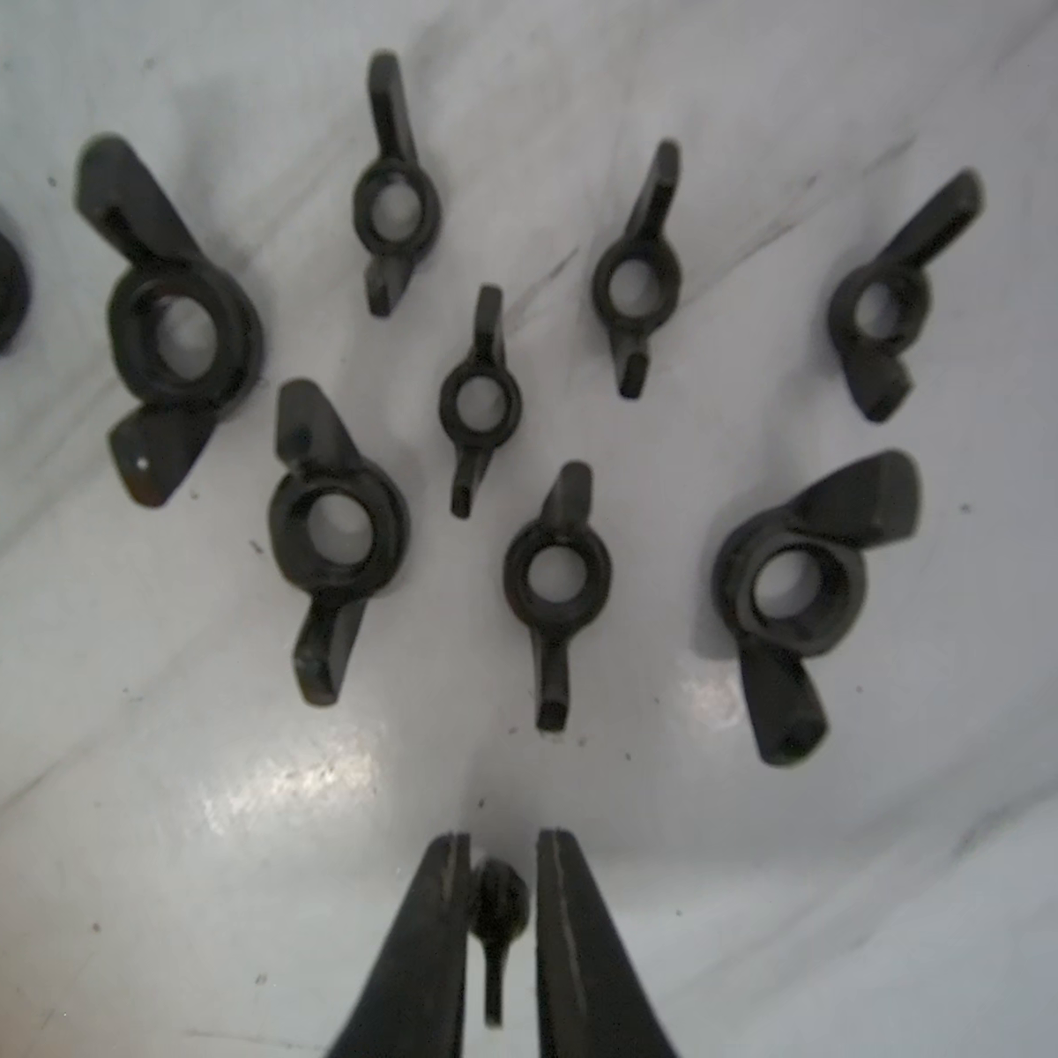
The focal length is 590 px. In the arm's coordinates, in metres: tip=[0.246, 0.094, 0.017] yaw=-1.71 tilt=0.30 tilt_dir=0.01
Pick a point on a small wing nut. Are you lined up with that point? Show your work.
Small wing nut: at (496, 903)
Going straight down, the gripper lands at: (514, 840)
Error right in the image ≈ -0.002 m
Error up in the image ≈ -0.008 m
Image right, in the arm's axes = (cos(yaw), sin(yaw)) = (cos(-1.71), sin(-1.71)) = (-0.139, -0.990)
Image up, in the arm's axes = (-sin(yaw), cos(yaw)) = (0.990, -0.139)
Move = error right · image right + error up · image up = -0.002 · (-0.139, -0.990) + (-0.008) · (0.990, -0.139) = (-0.008, 0.003) m
Goal = tip + move = (0.246, 0.094) + (-0.008, 0.003) = (0.238, 0.097) m
Distance to move = √((-0.008)² + 0.003²) = 0.009 m
Lined up (within 0.02 m)? 0.009 < 0.02, so yes
